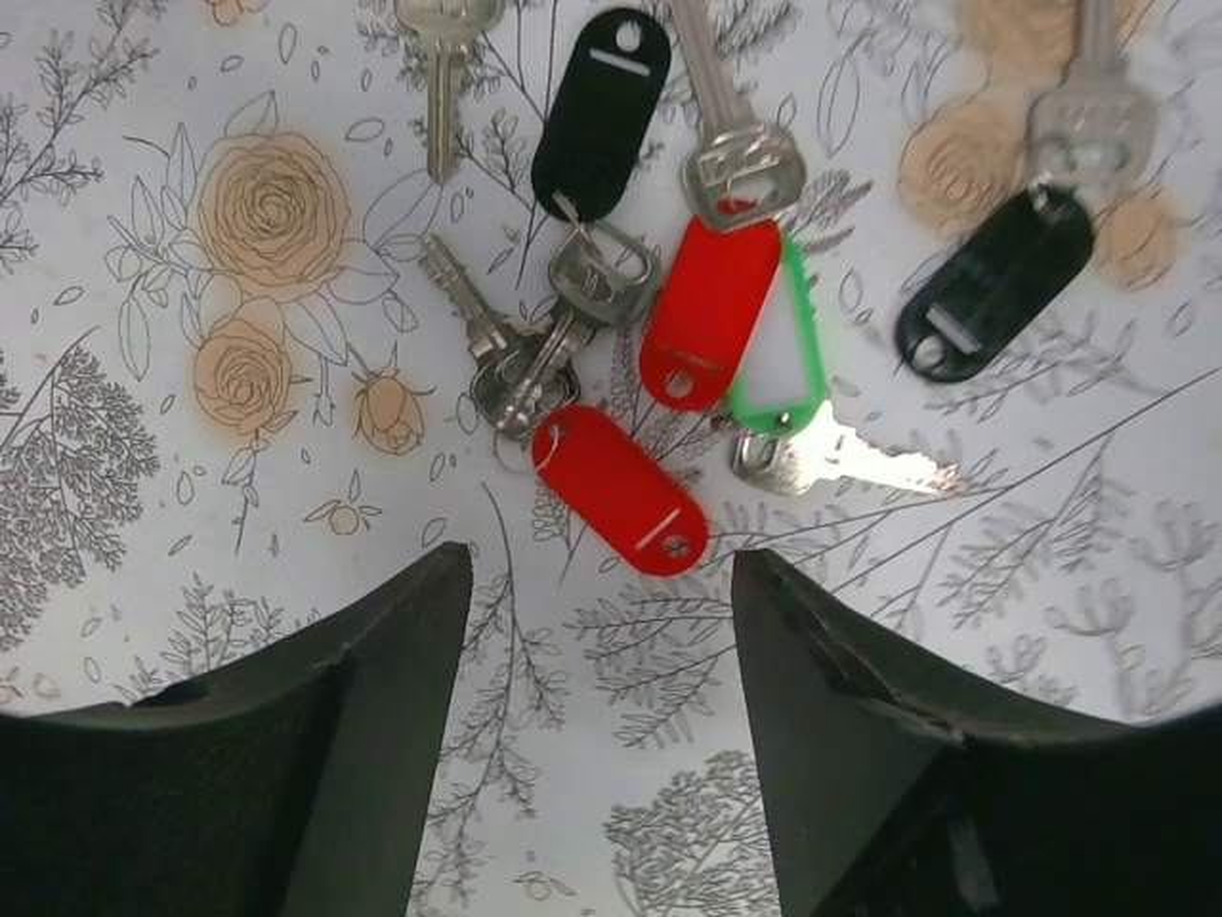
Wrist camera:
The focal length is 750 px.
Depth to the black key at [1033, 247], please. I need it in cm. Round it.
about 16 cm

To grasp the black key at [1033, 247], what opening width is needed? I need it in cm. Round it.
about 2 cm

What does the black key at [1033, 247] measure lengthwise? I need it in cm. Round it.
about 5 cm

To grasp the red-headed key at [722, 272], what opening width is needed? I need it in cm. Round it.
about 2 cm

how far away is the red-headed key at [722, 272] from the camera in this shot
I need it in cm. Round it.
about 16 cm

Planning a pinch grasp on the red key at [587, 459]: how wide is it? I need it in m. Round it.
about 0.02 m

